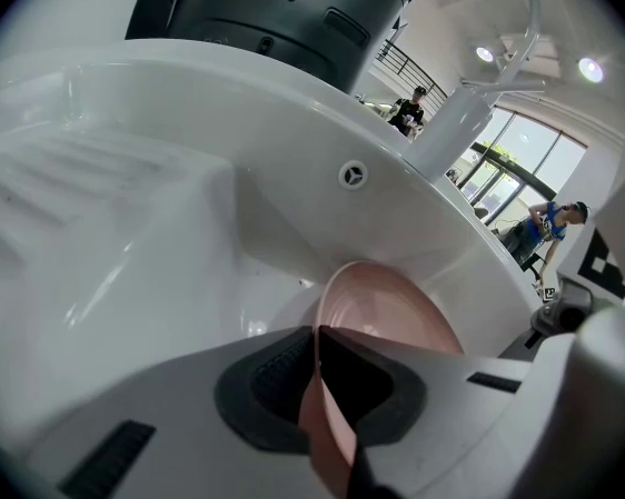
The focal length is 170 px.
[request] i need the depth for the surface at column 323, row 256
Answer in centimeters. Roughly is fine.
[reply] 19 centimeters
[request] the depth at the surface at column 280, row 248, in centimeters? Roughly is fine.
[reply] 17 centimeters
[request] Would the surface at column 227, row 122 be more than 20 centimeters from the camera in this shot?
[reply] Nope
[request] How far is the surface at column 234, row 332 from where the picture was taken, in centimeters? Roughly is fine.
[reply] 12 centimeters
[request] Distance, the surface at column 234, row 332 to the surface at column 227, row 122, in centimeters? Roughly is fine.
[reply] 16 centimeters
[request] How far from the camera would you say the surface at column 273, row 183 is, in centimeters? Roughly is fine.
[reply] 13 centimeters
